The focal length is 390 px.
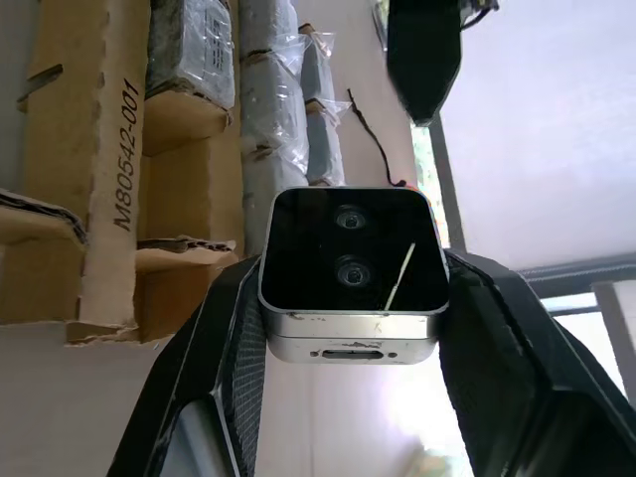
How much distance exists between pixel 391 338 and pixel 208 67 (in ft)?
0.327

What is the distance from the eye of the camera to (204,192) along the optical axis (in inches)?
4.89

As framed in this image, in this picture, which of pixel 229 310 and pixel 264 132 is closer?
pixel 229 310

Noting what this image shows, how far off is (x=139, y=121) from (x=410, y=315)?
89mm

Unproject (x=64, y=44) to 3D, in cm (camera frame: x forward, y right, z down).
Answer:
(10.9, -7.0, -5.4)

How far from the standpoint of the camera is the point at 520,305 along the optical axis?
6.7cm

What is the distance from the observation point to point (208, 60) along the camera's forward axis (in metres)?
0.126

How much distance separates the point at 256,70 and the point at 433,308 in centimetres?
12.8

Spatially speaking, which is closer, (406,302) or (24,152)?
(406,302)

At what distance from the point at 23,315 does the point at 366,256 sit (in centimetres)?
8.1

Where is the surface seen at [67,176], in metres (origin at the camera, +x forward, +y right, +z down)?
(0.094, -0.060, -0.015)

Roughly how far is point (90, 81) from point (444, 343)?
0.108 meters

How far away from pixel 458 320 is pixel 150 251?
7.7cm

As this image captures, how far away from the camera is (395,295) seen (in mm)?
86

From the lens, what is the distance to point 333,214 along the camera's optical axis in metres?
0.099

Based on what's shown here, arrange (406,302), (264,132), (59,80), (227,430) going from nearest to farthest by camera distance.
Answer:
1. (227,430)
2. (406,302)
3. (59,80)
4. (264,132)

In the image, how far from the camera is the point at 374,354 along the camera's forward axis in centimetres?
9.1

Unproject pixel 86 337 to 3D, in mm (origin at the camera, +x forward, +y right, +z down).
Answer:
(104, -61, 27)

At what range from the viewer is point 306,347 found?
90 millimetres

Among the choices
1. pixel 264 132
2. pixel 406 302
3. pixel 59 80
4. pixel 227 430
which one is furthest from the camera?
pixel 264 132

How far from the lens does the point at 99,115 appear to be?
0.316 ft

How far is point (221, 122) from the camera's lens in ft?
0.437

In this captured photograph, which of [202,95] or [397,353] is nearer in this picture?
[397,353]
